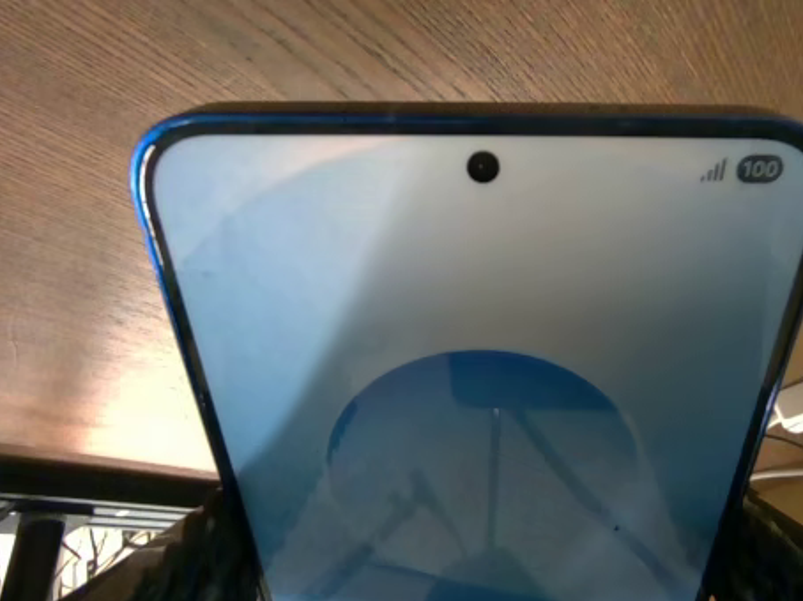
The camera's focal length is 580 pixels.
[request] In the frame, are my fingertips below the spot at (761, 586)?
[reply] No.
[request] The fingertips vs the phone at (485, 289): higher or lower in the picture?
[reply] Lower.
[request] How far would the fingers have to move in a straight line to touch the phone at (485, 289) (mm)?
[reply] Roughly 48 mm.
